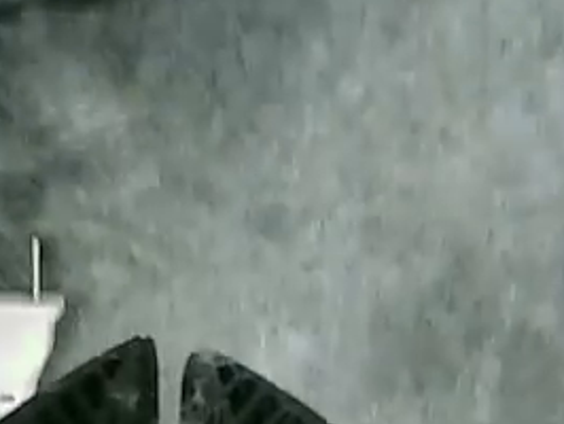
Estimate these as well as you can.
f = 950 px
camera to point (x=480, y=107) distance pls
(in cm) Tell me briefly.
Looks like 23.5 centimeters.

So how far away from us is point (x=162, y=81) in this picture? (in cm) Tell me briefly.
Looks like 22.4 centimeters.

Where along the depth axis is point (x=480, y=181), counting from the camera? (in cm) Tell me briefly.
Looks like 23.8 centimeters.

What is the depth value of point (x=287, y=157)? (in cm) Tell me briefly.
Somewhere near 23.1 centimeters.

